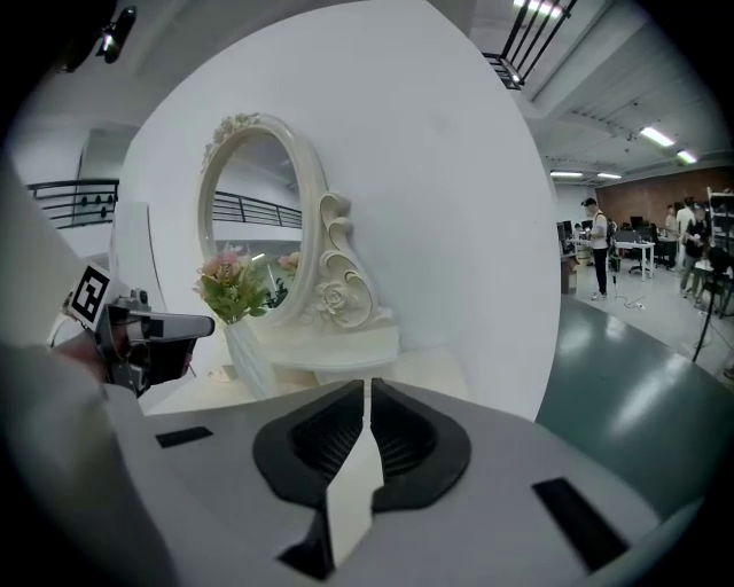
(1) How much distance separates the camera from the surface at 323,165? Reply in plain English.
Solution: 36.2 centimeters from the camera.
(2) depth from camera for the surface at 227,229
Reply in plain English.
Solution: Roughly 50.1 centimeters from the viewpoint.
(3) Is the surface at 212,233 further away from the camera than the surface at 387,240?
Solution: yes
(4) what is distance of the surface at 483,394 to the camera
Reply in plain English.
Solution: The depth is 41.4 centimeters.
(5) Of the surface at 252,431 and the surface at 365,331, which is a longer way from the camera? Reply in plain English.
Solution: The more distant is the surface at 365,331.
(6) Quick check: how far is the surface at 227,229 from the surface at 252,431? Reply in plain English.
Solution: My estimate is 70.6 centimeters.
